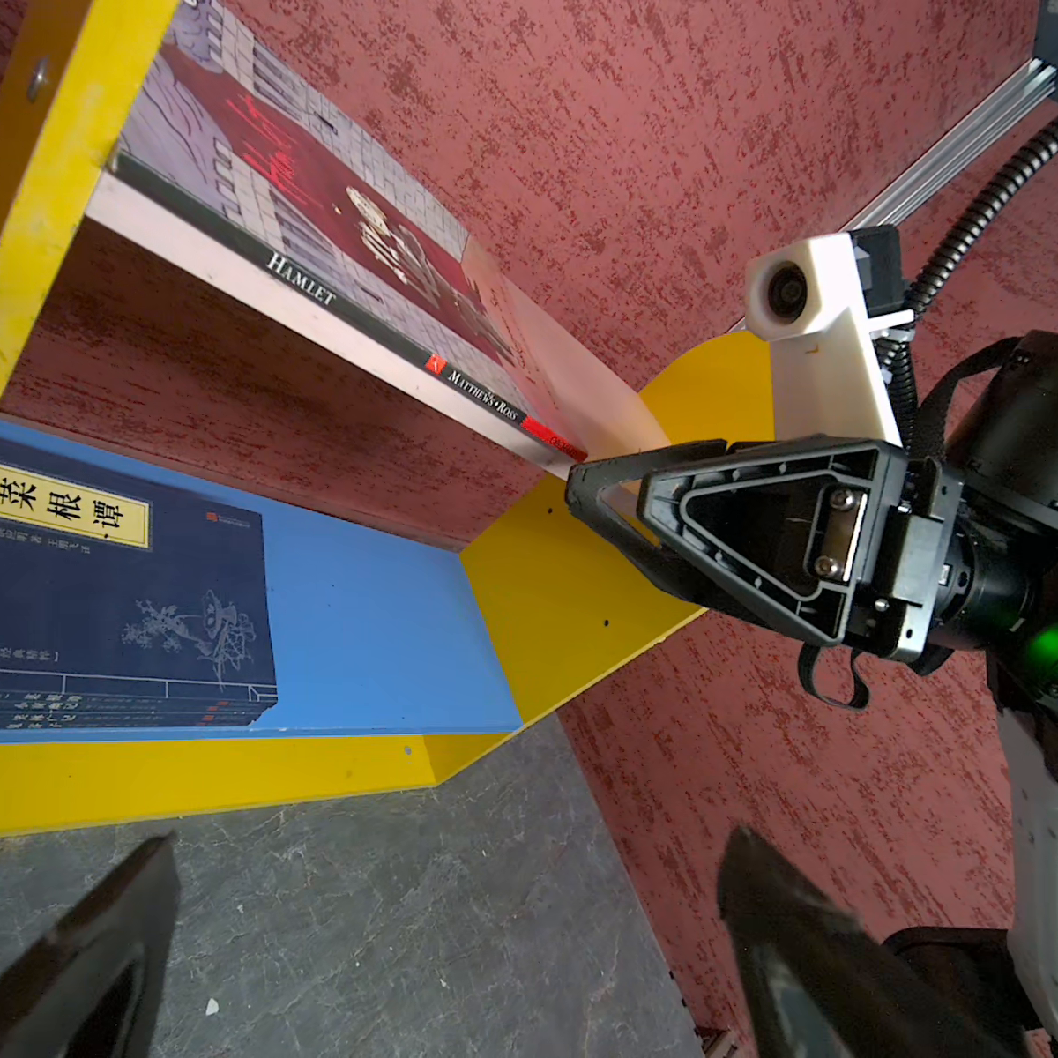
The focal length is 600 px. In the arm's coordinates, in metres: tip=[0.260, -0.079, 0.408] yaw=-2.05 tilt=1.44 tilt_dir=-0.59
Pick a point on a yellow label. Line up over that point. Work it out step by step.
Yellow label: at (11, 494)
Spot straight below the gripper: below the picture
Gap right in the picture ≈ -0.120 m
Gap up in the picture ≈ 0.220 m
Picture right, in the arm's axes = (cos(yaw), sin(yaw)) = (cos(-2.05), sin(-2.05)) = (-0.461, -0.887)
Picture up, in the arm's axes = (-sin(yaw), cos(yaw)) = (0.887, -0.461)
Move = gap right × picture right + gap up × picture up = -0.120 × (-0.461, -0.887) + 0.220 × (0.887, -0.461) = (0.250, 0.005) m
Goal = tip + move = (0.260, -0.079) + (0.250, 0.005) = (0.510, -0.074) m
Length of the move = √(0.250² + 0.005²) = 0.250 m
Lined up to begin with (within 0.02 m)? 0.250 ≥ 0.02, so no
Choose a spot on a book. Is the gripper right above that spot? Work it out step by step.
Book: at (247, 185)
Spot straight below the gripper: below the picture
Gap right in the picture ≈ -0.086 m
Gap up in the picture ≈ 0.141 m
Picture right, in the arm's axes = (cos(yaw), sin(yaw)) = (cos(-2.05), sin(-2.05)) = (-0.461, -0.887)
Picture up, in the arm's axes = (-sin(yaw), cos(yaw)) = (0.887, -0.461)
Move = gap right × picture right + gap up × picture up = -0.086 × (-0.461, -0.887) + 0.141 × (0.887, -0.461) = (0.165, 0.011) m
Goal = tip + move = (0.260, -0.079) + (0.165, 0.011) = (0.425, -0.068) m
Length of the move = √(0.165² + 0.011²) = 0.165 m
Lined up (within 0.02 m)? 0.165 ≥ 0.02, so no
